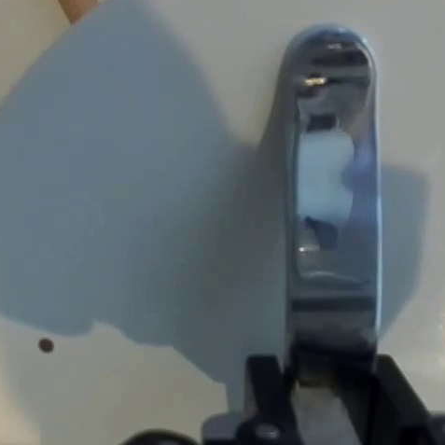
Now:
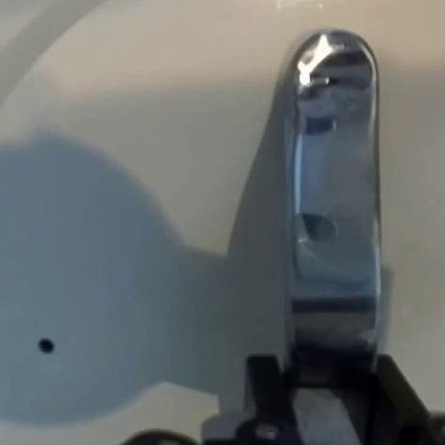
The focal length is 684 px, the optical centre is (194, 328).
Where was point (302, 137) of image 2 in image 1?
moved
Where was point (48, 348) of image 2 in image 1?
moved
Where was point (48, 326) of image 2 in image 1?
moved
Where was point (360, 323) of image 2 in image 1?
moved
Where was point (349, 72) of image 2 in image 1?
moved
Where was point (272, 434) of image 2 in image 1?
on the gripper
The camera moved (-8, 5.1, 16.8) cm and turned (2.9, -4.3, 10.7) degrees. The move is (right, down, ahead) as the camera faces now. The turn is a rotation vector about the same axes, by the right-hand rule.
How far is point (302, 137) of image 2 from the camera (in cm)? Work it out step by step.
In image 1: it moved, so can't triangulate
Depth by eye ≈ 15.9 cm
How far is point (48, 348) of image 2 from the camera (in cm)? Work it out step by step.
In image 1: it moved, so can't triangulate
Depth by eye ≈ 21.4 cm
